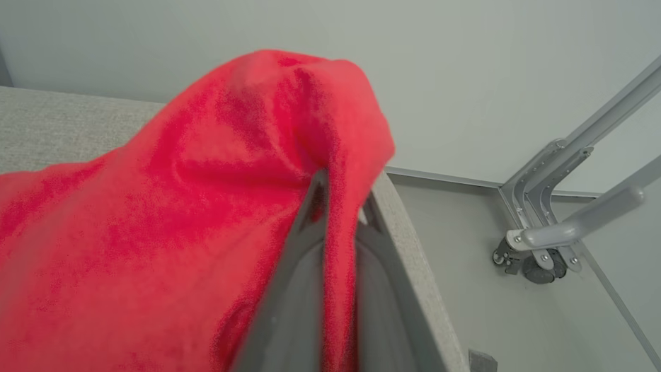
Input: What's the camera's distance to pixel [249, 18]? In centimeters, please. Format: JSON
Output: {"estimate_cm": 42.8}
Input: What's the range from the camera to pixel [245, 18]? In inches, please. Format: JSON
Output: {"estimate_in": 16.8}
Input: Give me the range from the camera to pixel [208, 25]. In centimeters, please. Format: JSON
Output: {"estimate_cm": 42.7}
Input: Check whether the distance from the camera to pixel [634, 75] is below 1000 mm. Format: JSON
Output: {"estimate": true}
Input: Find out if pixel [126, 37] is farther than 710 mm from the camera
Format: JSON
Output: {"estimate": false}
